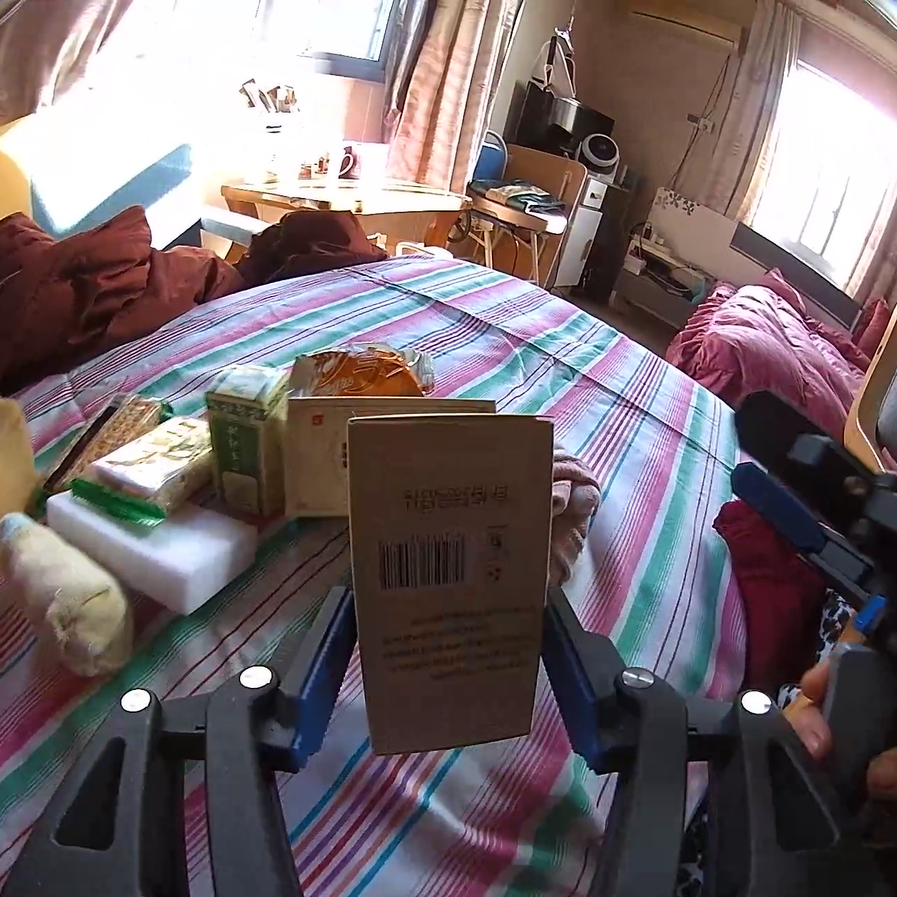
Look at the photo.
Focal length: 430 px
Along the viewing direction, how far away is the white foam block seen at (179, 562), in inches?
Approximately 5.3 in
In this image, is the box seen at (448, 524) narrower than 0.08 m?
Yes
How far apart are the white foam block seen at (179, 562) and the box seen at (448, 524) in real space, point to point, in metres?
Approximately 0.110 m
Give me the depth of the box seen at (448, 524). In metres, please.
Approximately 0.098 m
